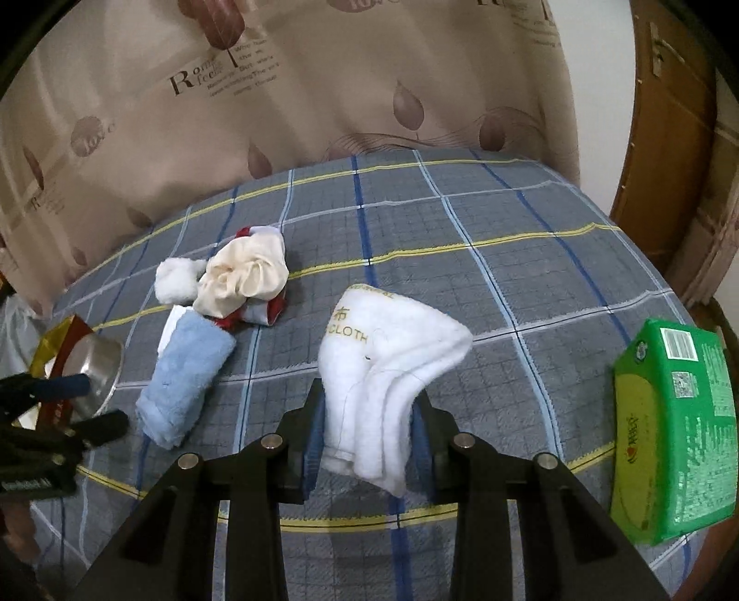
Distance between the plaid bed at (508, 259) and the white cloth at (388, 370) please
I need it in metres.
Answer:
0.203 m.
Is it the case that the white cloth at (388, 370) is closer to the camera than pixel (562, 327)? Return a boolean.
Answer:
True
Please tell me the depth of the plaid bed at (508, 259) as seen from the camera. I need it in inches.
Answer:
9.6 in.
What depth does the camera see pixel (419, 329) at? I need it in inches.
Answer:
4.4 in.
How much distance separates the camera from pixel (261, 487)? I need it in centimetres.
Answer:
5.6 cm.
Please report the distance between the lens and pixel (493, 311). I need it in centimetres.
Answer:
20.8 cm.
